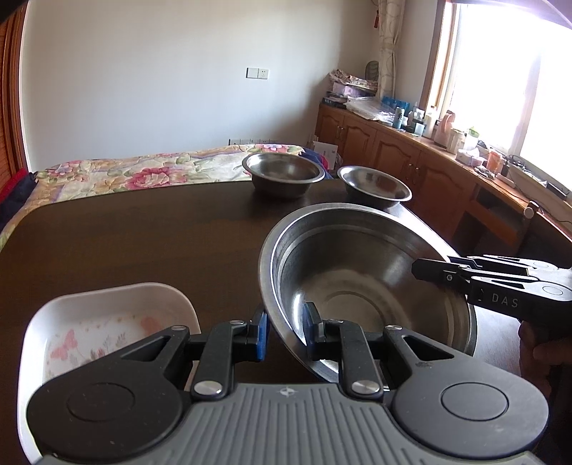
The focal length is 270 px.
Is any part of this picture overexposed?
Yes, the window at the upper right is washed out to bright white.

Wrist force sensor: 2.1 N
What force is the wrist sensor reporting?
2.1 N

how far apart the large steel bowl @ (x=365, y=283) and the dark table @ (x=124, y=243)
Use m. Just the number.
0.267

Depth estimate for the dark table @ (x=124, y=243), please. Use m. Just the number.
0.274

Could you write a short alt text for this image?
A black gripper at a dark table with shiny metal bowls and a white dish in a bright room.

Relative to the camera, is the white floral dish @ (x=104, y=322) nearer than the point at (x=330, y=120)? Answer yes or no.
yes

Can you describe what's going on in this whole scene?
A black gripper reaches over a dark table, with a big shiny metal bowl tilted on its side right by it. Two smaller metal bowls sit farther back and a white dish with a faint pink floral pattern is on the left. Behind the table are a floral fabric, a pale wall, and a cluttered wooden counter beneath a bright window.

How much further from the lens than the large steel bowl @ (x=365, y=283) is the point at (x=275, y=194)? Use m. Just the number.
0.175

